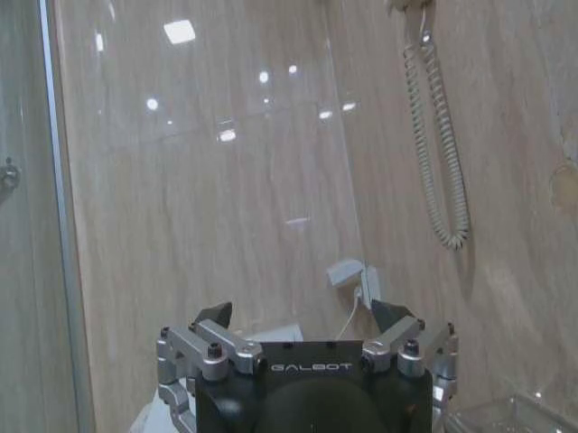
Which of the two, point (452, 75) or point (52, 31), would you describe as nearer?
point (452, 75)

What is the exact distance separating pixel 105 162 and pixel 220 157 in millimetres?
443

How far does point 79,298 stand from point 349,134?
1074mm

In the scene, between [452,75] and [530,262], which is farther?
[452,75]

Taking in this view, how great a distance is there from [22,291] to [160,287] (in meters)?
0.390

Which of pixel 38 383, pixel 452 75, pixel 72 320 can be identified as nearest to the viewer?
pixel 452 75

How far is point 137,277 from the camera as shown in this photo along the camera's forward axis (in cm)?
106.3

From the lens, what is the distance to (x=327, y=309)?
1067 mm

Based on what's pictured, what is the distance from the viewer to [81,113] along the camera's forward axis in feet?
3.707

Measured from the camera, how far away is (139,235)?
1.083 metres

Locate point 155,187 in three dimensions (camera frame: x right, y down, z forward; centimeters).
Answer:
(-51.8, -9.0, 110.6)

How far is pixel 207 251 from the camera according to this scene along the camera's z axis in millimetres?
1084

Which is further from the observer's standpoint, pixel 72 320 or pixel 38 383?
pixel 72 320

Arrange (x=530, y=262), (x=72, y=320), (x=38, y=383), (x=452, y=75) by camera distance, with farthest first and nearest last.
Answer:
(x=72, y=320) > (x=38, y=383) > (x=452, y=75) > (x=530, y=262)

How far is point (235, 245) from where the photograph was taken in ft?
3.580

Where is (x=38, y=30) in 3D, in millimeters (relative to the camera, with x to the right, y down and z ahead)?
(-984, -545, 1127)

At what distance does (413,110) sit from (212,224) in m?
0.821

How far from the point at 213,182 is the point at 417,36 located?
2.714ft

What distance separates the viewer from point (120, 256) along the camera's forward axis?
1.073 metres

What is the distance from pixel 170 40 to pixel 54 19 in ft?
1.526

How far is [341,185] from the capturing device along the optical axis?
3.671 ft

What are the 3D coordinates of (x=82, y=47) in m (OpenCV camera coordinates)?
(-0.835, -0.510, 1.156)

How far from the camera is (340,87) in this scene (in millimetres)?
1077
